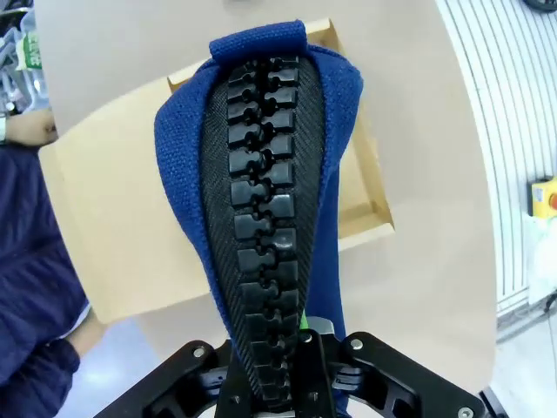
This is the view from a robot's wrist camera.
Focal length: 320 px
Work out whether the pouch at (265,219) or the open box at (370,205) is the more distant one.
The open box.
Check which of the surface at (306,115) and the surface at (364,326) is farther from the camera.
The surface at (364,326).
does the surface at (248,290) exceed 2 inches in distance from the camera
Yes.
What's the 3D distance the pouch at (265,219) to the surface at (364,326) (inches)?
Approx. 17.7 inches.
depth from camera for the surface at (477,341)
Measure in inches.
Approx. 18.3 inches.
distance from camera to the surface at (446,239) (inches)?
Approx. 16.7 inches.
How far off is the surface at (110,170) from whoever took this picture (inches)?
Approx. 12.8 inches.
